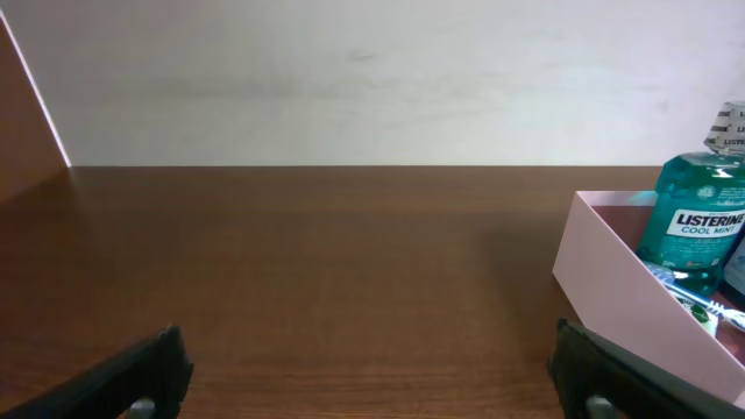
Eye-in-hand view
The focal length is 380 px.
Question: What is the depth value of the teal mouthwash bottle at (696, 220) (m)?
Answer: 0.298

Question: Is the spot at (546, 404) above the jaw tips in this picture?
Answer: no

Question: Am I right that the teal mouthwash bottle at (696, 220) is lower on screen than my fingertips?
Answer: no

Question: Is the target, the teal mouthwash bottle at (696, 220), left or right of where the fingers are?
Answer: right

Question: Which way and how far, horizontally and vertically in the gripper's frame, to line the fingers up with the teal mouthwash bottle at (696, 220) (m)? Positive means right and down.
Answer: [0.258, 0.066]

